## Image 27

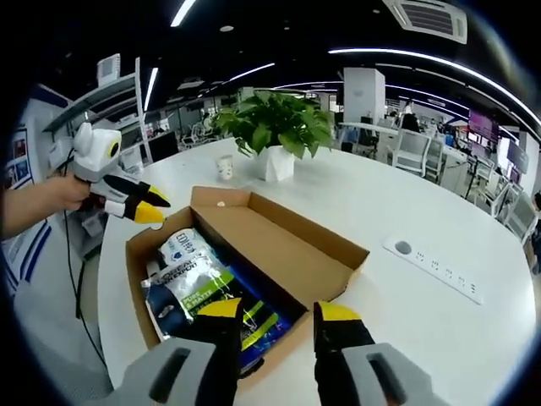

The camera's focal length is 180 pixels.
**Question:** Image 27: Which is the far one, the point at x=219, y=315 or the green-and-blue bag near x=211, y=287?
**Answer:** The green-and-blue bag near x=211, y=287

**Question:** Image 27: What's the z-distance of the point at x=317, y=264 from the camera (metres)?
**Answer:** 0.254 m

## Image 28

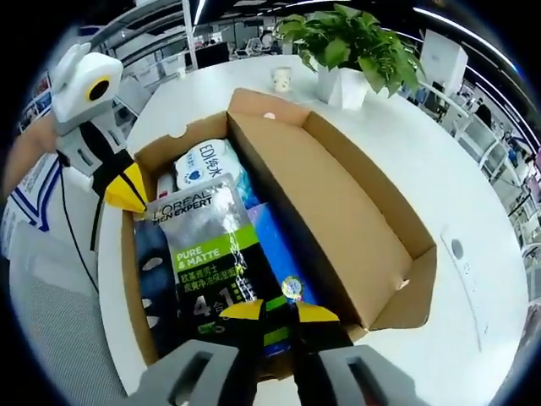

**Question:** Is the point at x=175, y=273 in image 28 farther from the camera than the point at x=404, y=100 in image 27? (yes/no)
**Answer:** No

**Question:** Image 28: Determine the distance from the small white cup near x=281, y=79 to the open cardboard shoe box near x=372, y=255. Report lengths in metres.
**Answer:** 0.535 m

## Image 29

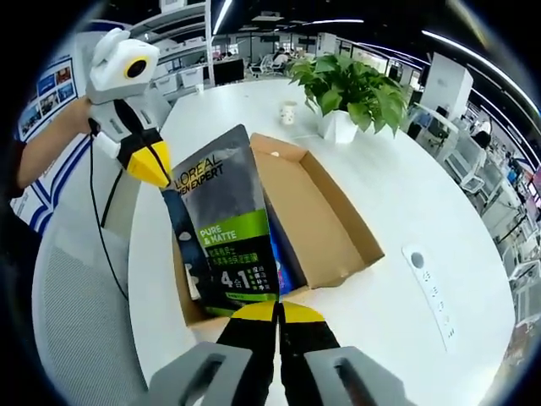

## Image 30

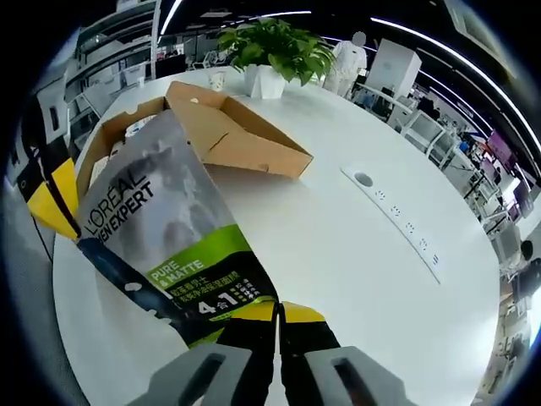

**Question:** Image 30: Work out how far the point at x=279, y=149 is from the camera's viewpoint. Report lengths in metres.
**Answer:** 0.179 m

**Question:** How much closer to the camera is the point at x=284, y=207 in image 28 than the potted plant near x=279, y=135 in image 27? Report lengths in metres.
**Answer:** 0.297 m

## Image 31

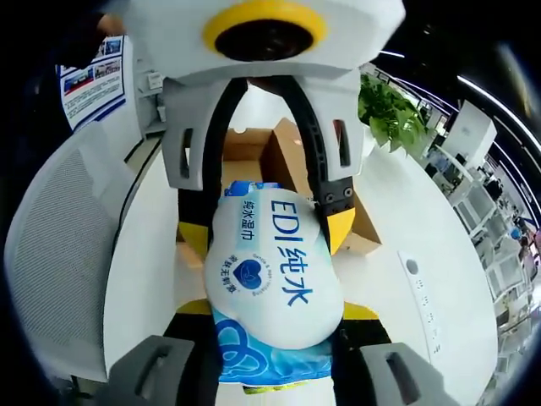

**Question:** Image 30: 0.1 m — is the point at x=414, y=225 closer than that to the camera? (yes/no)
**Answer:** No

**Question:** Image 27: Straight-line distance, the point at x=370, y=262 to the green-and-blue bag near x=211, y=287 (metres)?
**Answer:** 0.269 m

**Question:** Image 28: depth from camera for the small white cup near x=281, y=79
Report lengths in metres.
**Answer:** 0.418 m

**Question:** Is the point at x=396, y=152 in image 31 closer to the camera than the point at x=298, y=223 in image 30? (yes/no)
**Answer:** No

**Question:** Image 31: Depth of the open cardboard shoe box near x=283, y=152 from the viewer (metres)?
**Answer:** 0.315 m

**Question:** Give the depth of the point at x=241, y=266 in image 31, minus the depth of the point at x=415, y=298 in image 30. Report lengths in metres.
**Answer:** -0.095 m

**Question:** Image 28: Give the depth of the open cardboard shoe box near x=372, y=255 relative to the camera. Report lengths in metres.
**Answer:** 0.141 m

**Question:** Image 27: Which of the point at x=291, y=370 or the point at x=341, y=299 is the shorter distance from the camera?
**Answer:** The point at x=291, y=370

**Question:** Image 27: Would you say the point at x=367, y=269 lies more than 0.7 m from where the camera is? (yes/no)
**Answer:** No

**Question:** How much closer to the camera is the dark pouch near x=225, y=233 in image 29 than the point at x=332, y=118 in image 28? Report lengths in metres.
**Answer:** 0.228 m

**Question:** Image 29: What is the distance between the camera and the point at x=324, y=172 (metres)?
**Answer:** 0.368 m

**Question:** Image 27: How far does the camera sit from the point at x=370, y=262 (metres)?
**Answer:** 0.291 m

